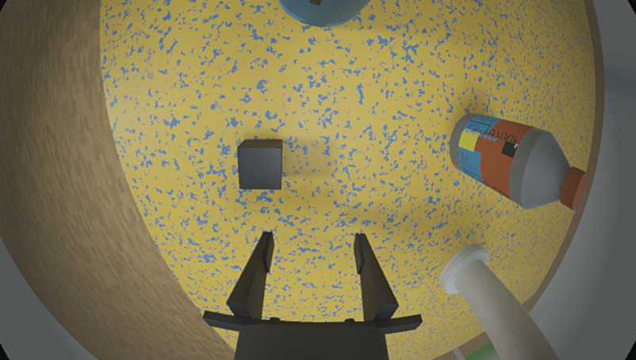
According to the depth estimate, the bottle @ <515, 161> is 0.120 m from the camera.
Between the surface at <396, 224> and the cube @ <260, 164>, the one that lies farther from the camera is the surface at <396, 224>.
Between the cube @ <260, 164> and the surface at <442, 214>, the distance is 0.211 m.
